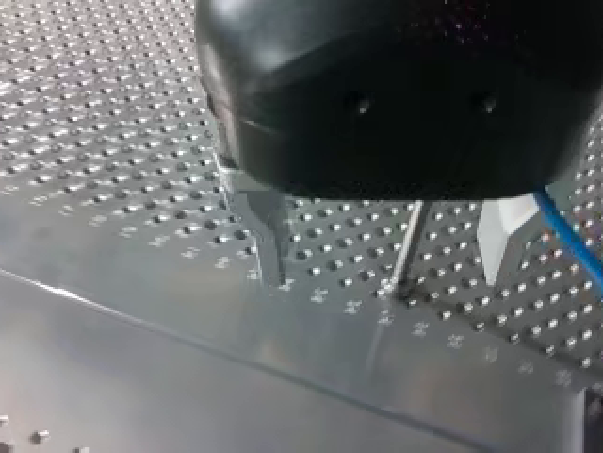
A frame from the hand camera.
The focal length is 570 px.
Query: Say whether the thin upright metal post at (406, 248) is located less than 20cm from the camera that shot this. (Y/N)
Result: N
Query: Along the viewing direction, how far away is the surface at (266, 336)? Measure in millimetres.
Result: ~304mm
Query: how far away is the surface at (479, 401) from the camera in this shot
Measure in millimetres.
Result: ~286mm
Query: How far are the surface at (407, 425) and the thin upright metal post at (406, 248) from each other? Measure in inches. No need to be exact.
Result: ~4in
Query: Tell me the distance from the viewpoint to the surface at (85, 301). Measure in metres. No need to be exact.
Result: ~0.31m
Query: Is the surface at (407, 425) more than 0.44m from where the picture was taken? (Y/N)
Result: N
